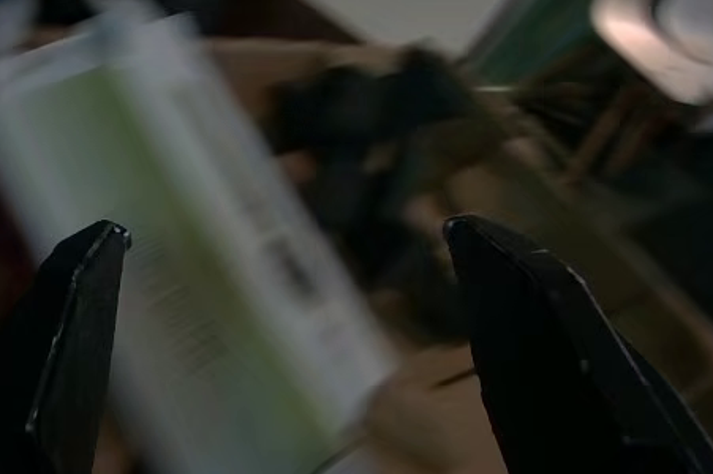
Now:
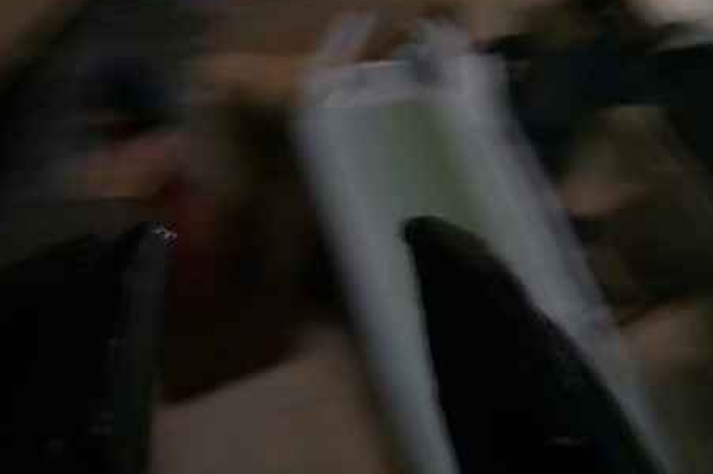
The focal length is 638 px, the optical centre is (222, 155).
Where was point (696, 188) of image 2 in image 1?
[582, 217]
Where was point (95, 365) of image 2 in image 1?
on the gripper
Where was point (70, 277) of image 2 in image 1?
on the gripper
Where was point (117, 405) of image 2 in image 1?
on the gripper
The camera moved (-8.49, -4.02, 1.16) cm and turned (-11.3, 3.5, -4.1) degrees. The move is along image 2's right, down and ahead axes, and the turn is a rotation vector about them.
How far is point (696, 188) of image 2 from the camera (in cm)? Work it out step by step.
Match in image 1: (582, 217)
Lens distortion: small
With the camera's turn undone = (582, 217) rotated by (11.3, -3.5, 4.1) degrees = (530, 114)
Parallax in x = 530 − 696 = -166 px
Pixels from centre = 530 − 222 = 308 px
Depth = (focal length × move right − pixels from centre × move ahead) / parallax = (638 × (-8.49) − 308 × 1.16) / (-166) = (-5416.62 − 357.28) / (-166) = -5773.9 / (-166) = 34.8 cm
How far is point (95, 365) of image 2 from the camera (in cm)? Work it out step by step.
Match in image 1: it moves with the camera, so can't triangulate
Depth ≈ 7.1 cm
